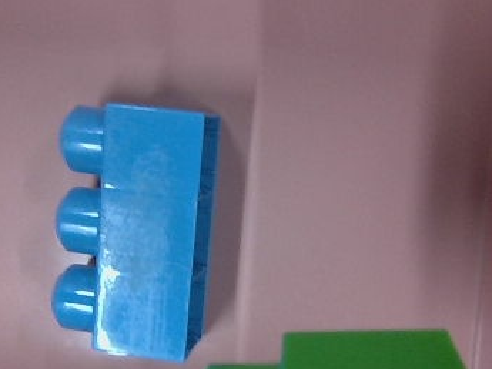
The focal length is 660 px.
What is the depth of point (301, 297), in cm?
28.1
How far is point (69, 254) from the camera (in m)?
0.294
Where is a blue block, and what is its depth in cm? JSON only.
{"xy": [143, 222], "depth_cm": 25.1}
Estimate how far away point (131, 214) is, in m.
0.252
